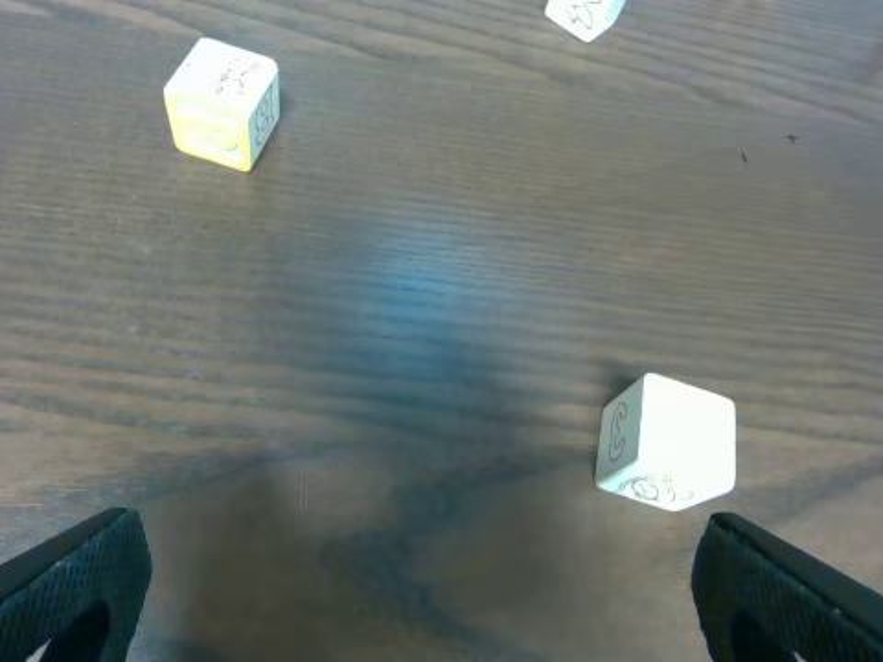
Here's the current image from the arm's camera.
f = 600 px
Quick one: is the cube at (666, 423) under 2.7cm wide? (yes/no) No
